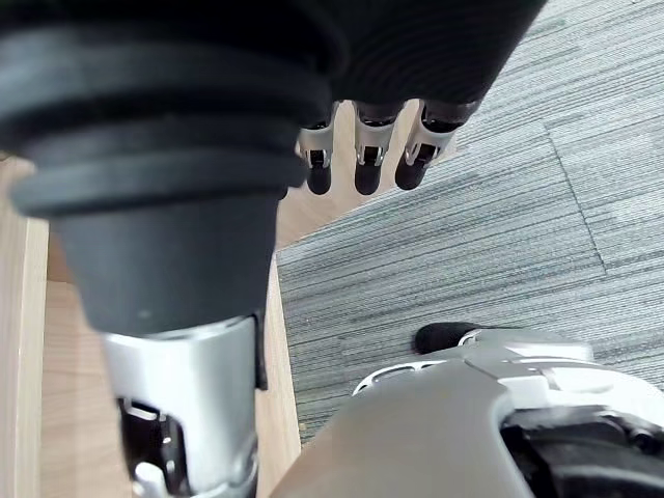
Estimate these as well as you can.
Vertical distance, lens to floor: 0.637 m.
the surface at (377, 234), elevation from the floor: 0.000 m.
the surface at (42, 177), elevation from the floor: 0.614 m.
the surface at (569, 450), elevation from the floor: 0.551 m.
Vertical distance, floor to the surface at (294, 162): 0.592 m.
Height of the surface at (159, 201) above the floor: 0.607 m.
